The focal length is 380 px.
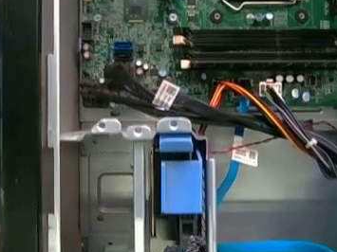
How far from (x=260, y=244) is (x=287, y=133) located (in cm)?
8.4

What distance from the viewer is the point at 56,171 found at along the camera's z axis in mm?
178

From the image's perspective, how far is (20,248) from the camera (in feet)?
0.563

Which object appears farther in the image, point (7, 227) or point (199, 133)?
point (199, 133)

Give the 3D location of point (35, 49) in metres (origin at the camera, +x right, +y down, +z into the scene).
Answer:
(-0.061, -0.036, 0.170)

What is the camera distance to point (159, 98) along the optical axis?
0.858ft

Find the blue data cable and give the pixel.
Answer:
(303, 247)

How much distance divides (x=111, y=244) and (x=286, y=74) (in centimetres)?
21.7

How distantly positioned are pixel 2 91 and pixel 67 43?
135mm

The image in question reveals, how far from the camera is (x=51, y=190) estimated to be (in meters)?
0.178

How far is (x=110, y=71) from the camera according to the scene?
0.288 metres

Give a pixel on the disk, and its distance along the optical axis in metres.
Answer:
(179, 176), 0.190 metres

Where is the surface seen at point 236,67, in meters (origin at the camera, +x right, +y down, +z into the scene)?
(0.058, -0.050, 0.324)

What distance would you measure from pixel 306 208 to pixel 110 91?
0.211 metres

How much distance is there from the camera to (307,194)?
0.351 meters

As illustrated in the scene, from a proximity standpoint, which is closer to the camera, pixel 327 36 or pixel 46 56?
pixel 46 56

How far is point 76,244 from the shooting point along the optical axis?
12.36 inches

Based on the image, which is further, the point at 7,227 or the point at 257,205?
the point at 257,205

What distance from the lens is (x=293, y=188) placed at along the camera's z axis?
0.350 metres
